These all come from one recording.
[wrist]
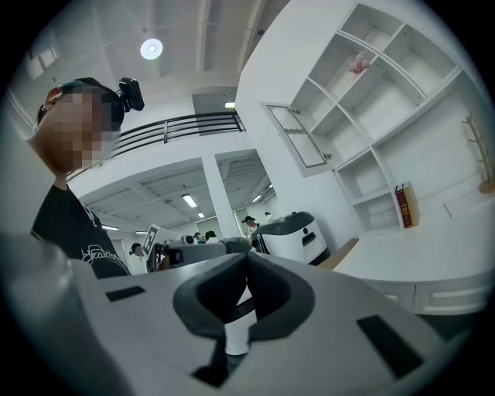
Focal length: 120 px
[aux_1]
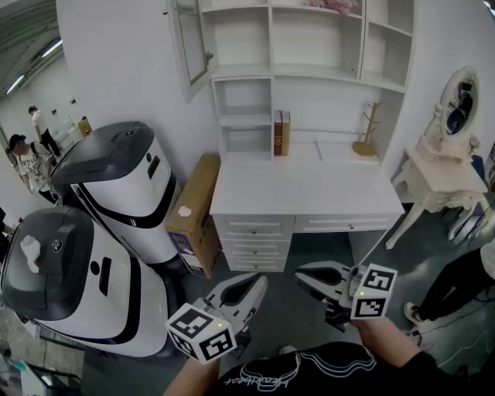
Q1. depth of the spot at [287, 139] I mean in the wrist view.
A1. 633 mm

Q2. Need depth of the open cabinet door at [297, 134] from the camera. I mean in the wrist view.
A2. 673 mm

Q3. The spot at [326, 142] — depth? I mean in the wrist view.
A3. 743 mm

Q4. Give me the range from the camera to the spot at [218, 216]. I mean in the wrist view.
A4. 1545 mm

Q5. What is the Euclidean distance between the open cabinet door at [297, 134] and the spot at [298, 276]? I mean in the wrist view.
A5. 812 mm

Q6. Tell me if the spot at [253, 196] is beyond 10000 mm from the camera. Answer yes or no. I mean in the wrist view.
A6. no

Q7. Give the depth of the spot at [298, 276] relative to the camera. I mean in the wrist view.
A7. 61 mm

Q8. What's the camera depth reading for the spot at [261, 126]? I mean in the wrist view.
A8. 1723 mm

